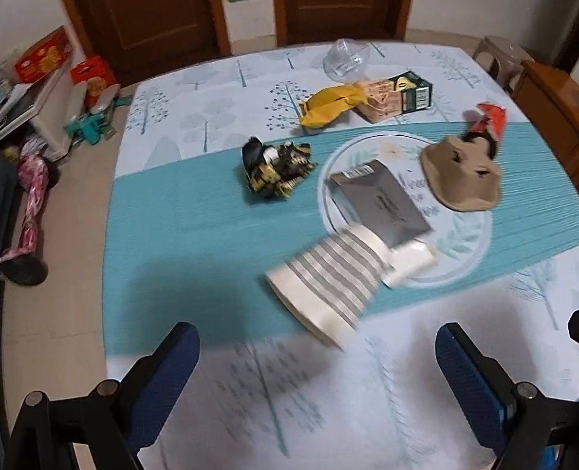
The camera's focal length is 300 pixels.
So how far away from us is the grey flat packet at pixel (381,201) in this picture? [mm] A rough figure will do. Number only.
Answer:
284
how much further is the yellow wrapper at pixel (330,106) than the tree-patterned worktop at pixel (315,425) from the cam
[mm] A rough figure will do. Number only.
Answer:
109
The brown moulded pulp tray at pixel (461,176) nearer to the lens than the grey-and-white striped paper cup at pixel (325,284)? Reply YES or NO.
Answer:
NO.
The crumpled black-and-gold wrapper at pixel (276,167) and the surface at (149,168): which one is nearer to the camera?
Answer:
crumpled black-and-gold wrapper at pixel (276,167)
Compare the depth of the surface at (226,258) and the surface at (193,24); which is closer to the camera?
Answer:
surface at (226,258)
